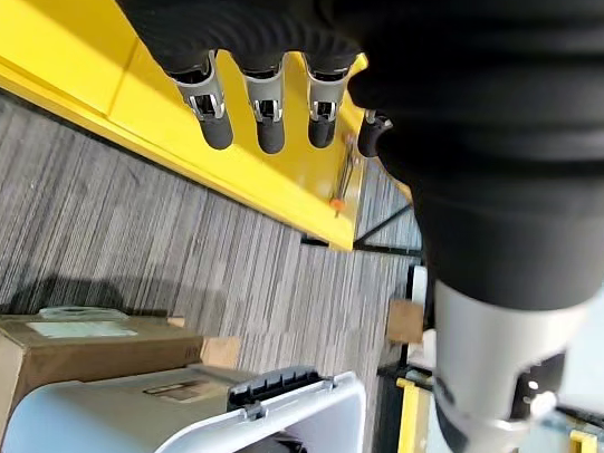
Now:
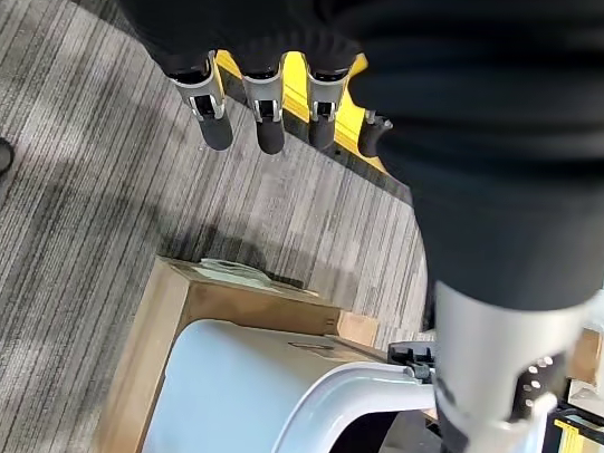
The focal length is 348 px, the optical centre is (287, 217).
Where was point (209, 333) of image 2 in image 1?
[49, 402]
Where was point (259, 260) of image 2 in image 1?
[114, 298]
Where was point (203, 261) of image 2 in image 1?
[43, 312]
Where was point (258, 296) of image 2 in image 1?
[109, 346]
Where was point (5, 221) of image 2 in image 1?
out of view
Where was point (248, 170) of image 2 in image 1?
[95, 204]
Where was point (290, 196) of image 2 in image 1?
[147, 226]
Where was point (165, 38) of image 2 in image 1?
on the gripper
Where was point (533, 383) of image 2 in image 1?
on the gripper
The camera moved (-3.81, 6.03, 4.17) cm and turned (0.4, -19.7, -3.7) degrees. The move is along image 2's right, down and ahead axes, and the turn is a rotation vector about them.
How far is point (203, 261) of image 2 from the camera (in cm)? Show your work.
In image 1: (43, 312)
Lens distortion: small
With the camera's turn undone = (43, 312) rotated by (-0.4, 19.7, 3.7) degrees = (187, 290)
Disparity in y = 290 − 261 = 29 px
Pixels from centre = 290 − 217 = 73 px
Depth = (focal length × move down − pixels from centre × move ahead) / disparity = (348 × 6.03 − 73 × 4.17) / 29 = (2098.44 − 304.41) / 29 = 1794.03 / 29 = 61.9 cm
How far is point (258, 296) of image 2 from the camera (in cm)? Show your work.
In image 1: (109, 346)
Lens distortion: small
With the camera's turn undone = (109, 346) rotated by (-0.4, 19.7, 3.7) degrees = (235, 328)
Disparity in y = 328 − 296 = 32 px
Pixels from centre = 328 − 217 = 111 px
Depth = (focal length × move down − pixels from centre × move ahead) / disparity = (348 × 6.03 − 111 × 4.17) / 32 = (2098.44 − 462.87) / 32 = 1635.57 / 32 = 51.1 cm
